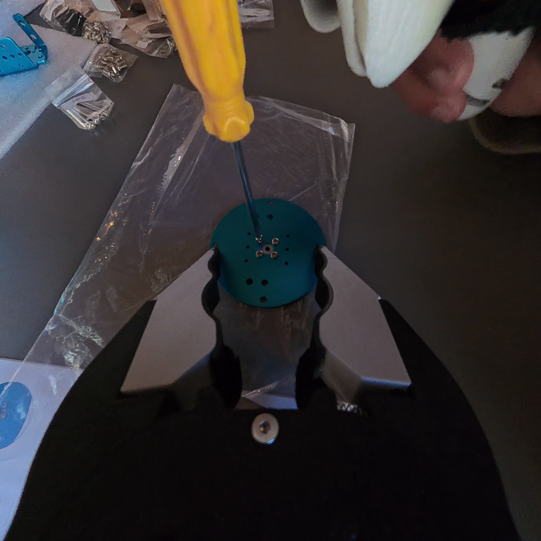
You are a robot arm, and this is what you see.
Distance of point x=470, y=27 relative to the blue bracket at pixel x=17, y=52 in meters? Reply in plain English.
The distance separating the blue bracket at pixel x=17, y=52 and point x=470, y=27 is roughly 0.347 metres.
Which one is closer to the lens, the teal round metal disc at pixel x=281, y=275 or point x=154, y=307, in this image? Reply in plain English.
Looking at the teal round metal disc at pixel x=281, y=275 and point x=154, y=307, what sits nearer the lens is point x=154, y=307.
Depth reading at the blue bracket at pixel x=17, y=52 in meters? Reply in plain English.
The blue bracket at pixel x=17, y=52 lies at roughly 0.206 metres from the camera.
